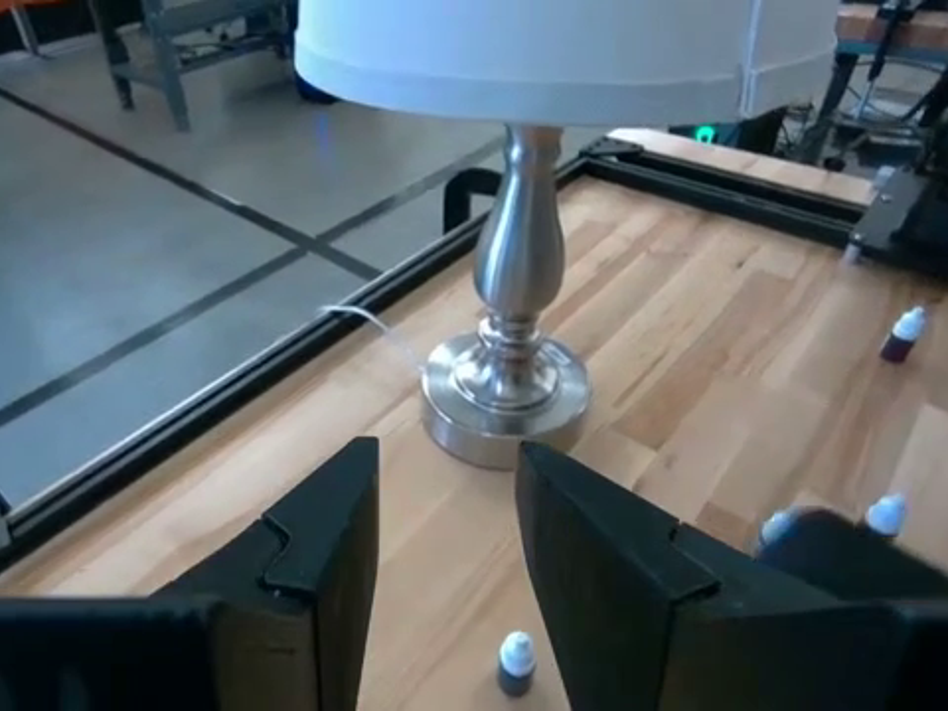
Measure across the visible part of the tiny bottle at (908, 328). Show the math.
Actual size ≈ 4.9 cm
Endpoints: (890, 361), (920, 307)
Apparent size = √((920 − 890)² + (361 − 307)²) = 62 px
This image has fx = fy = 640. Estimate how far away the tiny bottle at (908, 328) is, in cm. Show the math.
Depth = focal length × actual size ÷ apparent size = 640 × 4.9 ÷ 62 = 50.6 cm
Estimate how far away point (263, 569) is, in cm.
6.2
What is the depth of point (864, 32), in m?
1.491
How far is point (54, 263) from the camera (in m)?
2.680
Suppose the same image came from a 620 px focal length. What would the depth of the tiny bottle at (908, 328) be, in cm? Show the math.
Depth = focal length × actual size ÷ apparent size = 620 × 4.9 ÷ 62 = 49.0 cm
